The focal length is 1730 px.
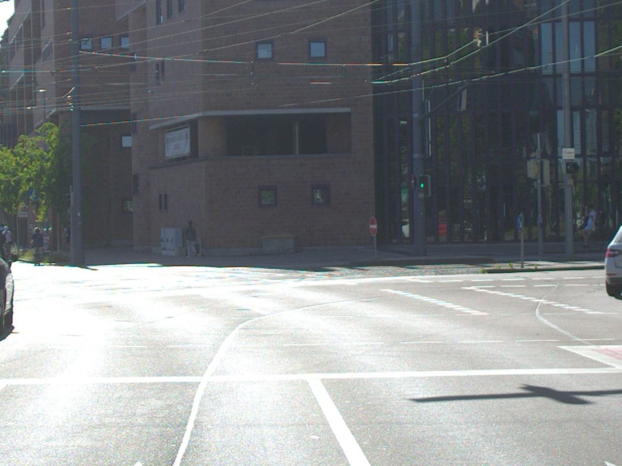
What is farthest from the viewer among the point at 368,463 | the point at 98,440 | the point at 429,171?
the point at 429,171

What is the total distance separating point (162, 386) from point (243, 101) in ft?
210

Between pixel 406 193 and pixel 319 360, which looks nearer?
pixel 319 360

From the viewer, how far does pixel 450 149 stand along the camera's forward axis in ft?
256

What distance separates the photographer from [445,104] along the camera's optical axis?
70.6 metres

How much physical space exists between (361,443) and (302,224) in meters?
67.4

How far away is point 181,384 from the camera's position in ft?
51.1

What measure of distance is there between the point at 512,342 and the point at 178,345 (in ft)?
12.8

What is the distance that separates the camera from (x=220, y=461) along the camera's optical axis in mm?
10832

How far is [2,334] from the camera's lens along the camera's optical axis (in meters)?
22.1

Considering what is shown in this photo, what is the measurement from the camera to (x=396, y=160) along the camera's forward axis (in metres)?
79.6

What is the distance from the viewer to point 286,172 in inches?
3103

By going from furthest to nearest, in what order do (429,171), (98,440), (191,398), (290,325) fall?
(429,171) > (290,325) > (191,398) > (98,440)

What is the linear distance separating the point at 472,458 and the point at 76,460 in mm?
2477

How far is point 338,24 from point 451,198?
944cm

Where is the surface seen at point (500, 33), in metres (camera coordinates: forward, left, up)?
(76.82, -8.38, 8.77)

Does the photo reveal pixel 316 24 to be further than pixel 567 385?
Yes

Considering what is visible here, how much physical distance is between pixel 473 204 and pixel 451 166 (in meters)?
2.03

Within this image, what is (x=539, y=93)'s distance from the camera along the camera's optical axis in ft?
251

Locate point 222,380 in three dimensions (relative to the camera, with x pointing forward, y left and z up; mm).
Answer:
(15941, 808, -1352)

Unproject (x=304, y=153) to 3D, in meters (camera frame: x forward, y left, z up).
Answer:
(78.79, 0.29, 3.58)

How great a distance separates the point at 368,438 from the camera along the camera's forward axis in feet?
38.9

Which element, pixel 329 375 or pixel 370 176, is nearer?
pixel 329 375
